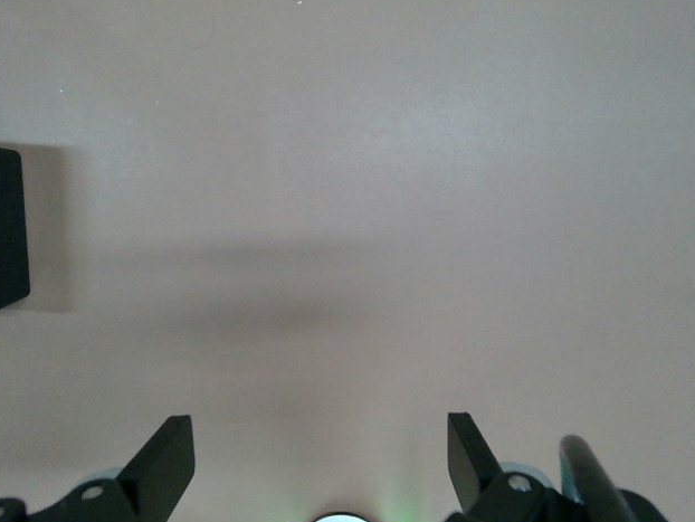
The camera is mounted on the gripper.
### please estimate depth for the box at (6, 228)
0.599 m

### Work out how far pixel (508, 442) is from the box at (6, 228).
0.808 m

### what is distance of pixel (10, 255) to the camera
0.612 m

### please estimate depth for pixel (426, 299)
0.642 m

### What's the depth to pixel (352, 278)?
0.642 m

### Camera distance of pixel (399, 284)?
0.640 m

